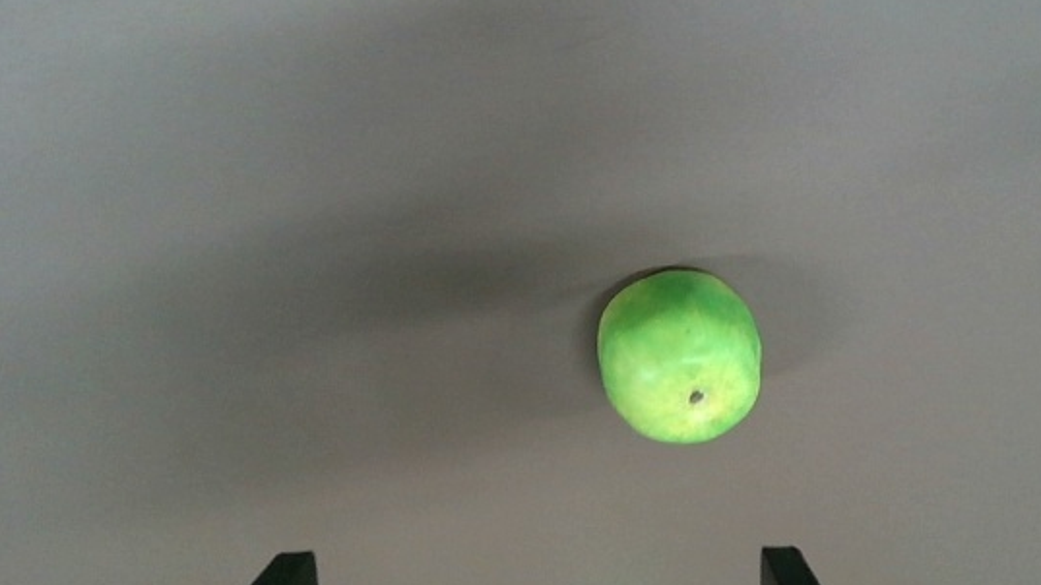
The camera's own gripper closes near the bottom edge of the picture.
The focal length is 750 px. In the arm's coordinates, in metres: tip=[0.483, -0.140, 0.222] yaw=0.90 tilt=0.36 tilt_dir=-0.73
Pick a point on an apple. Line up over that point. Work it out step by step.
Apple: pixel (681, 355)
Spot straight below the gripper: (570, 198)
Offset right in the picture ≈ 0.050 m
Offset up in the picture ≈ -0.053 m
Picture right, in the arm's axes = (cos(yaw), sin(yaw)) = (cos(0.90), sin(0.90)) = (0.622, 0.783)
Picture up, in the arm's axes = (-sin(yaw), cos(yaw)) = (-0.783, 0.622)
Move = offset right × picture right + offset up × picture up = 0.050 × (0.622, 0.783) + (-0.053) × (-0.783, 0.622) = (0.073, 0.006) m
New position = tip + move = (0.483, -0.140) + (0.073, 0.006) = (0.556, -0.134) m
Distance to move = √(0.073² + 0.006²) = 0.073 m
Lined up before the move (within 0.02 m)? 0.073 ≥ 0.02, so no
